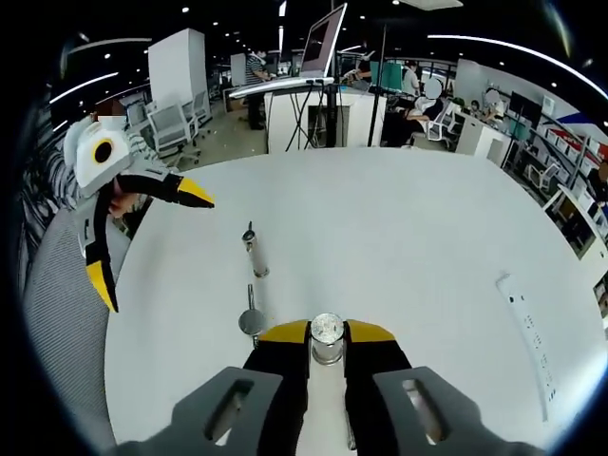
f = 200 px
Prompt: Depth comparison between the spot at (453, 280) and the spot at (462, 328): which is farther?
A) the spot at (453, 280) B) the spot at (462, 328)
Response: A)

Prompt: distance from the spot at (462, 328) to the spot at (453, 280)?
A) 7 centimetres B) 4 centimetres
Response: A)

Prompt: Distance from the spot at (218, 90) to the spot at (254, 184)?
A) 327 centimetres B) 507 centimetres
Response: B)

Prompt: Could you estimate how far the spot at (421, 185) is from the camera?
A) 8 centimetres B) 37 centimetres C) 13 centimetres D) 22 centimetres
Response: B)

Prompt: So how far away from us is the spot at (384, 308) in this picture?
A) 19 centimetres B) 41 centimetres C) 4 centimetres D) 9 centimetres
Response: A)

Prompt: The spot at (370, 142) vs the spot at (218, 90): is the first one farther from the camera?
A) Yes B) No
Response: B)

